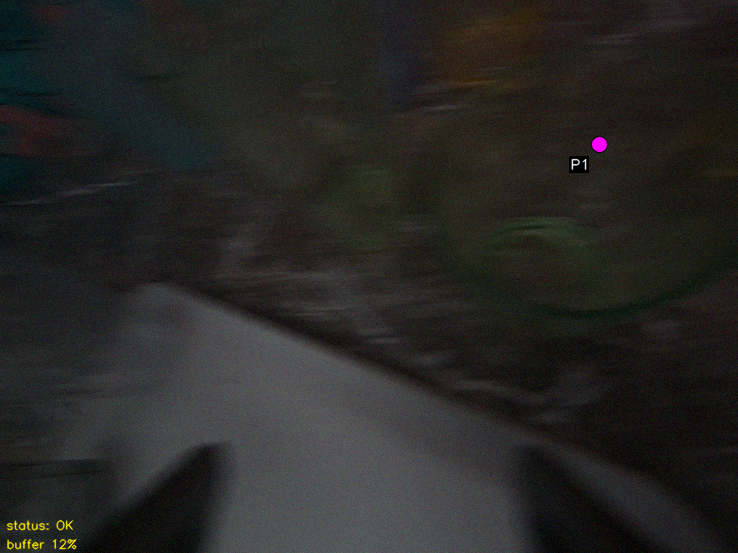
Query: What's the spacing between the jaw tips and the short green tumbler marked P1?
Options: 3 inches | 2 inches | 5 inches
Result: 5 inches
